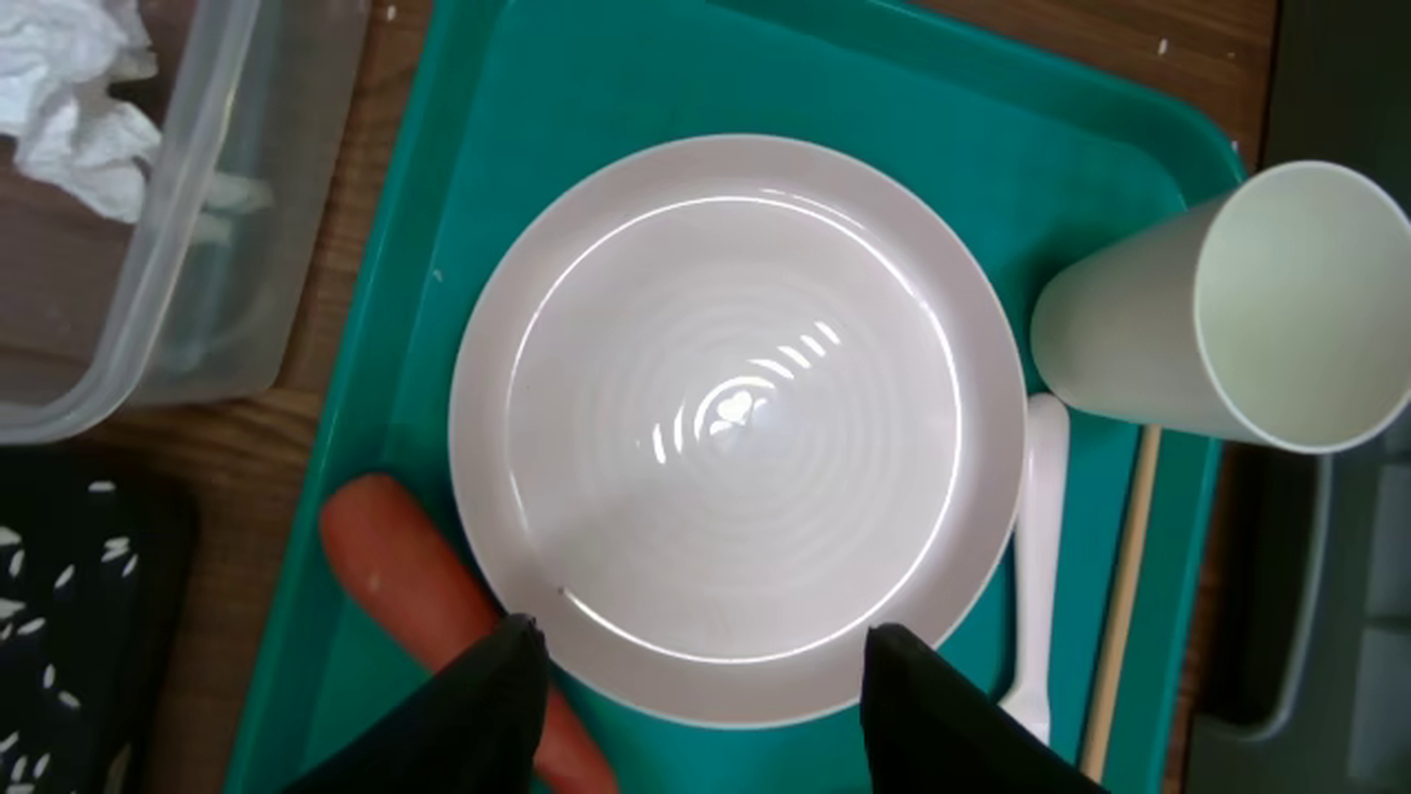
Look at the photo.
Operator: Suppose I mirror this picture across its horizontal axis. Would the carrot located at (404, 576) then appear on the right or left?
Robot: left
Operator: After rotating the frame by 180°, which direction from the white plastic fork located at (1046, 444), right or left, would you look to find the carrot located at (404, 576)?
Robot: right
